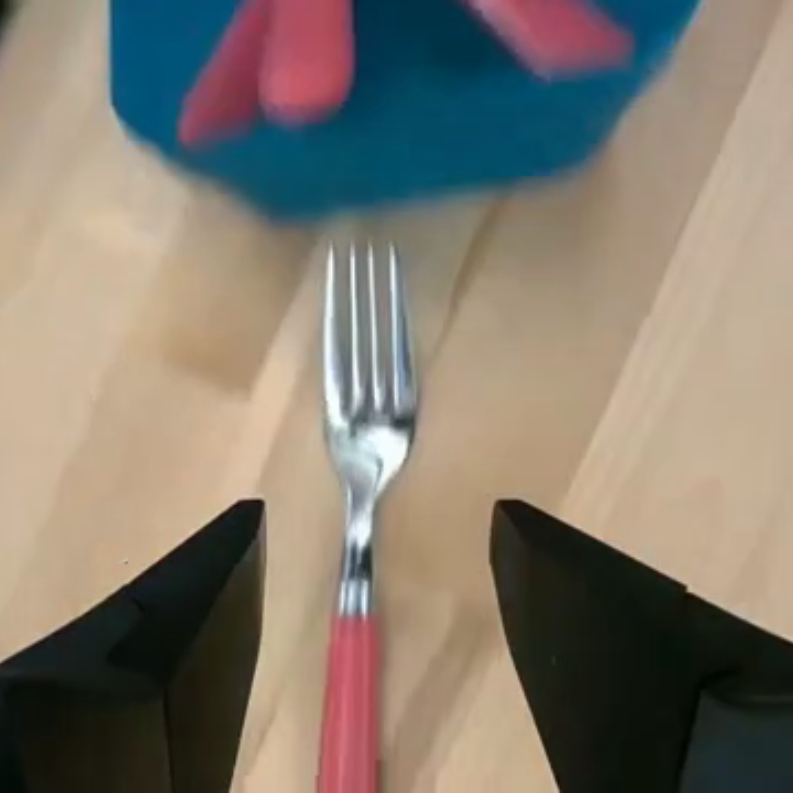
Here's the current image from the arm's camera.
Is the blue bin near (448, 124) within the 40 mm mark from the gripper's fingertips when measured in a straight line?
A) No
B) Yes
A) No

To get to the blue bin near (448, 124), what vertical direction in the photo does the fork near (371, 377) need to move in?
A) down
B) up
B) up

